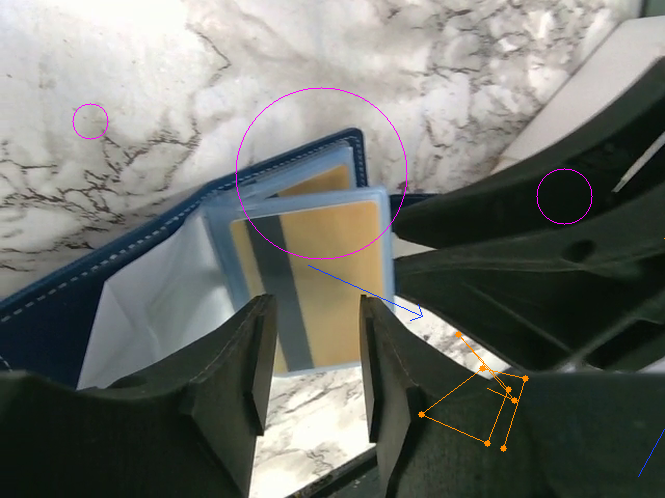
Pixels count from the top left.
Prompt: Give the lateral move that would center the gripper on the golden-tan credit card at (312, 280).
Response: Left by 0.3 cm

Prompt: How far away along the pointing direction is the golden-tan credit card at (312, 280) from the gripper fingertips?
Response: Roughly 1.5 cm

